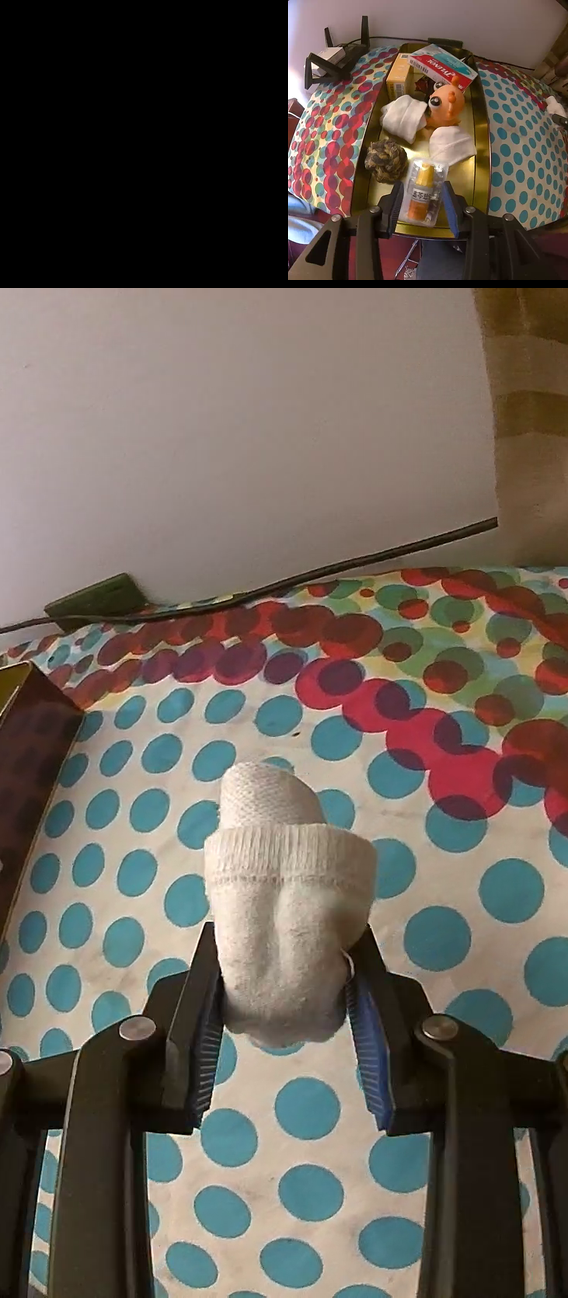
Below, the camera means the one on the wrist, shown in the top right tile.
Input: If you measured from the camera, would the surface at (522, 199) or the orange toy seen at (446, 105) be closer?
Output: orange toy seen at (446, 105)
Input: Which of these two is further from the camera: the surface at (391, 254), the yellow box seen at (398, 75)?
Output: surface at (391, 254)
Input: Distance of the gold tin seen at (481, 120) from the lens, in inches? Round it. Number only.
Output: 7
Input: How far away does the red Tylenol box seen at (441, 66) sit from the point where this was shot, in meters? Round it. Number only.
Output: 0.18
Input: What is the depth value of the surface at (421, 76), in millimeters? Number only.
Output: 258
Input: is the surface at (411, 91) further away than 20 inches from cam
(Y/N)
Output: N
